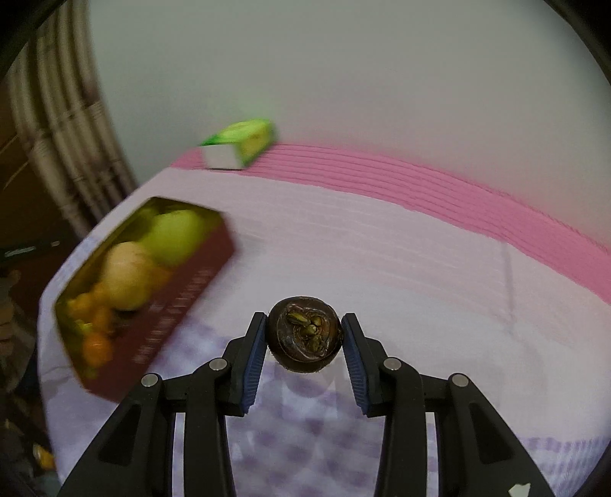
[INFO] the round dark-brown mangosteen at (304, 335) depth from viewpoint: 3.7 inches
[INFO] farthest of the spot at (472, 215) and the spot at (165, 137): the spot at (165, 137)
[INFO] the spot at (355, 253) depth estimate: 9.9 inches
